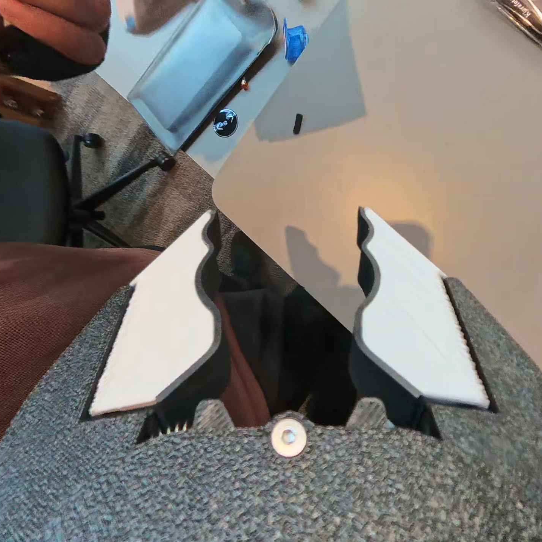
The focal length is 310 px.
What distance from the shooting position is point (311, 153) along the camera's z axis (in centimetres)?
25.8

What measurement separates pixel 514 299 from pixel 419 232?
0.08 metres

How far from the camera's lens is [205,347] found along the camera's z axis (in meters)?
0.07

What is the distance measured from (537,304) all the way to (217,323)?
246 mm

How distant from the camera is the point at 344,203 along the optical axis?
25.3cm

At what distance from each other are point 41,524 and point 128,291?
52 millimetres

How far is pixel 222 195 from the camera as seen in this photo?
295 mm

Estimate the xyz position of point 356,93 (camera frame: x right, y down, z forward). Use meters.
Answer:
(0.072, -0.149, 0.237)

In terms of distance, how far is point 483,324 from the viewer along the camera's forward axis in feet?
0.25

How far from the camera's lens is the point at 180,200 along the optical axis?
1203 millimetres

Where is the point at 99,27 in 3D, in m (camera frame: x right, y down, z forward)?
(-0.098, -0.141, 0.169)

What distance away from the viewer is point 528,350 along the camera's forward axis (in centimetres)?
21.9

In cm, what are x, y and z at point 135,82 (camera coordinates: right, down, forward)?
(-18.4, -26.0, 40.6)

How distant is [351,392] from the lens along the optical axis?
22.69 inches

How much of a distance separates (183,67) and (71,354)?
1.345 feet

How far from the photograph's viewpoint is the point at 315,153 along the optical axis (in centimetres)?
25.6
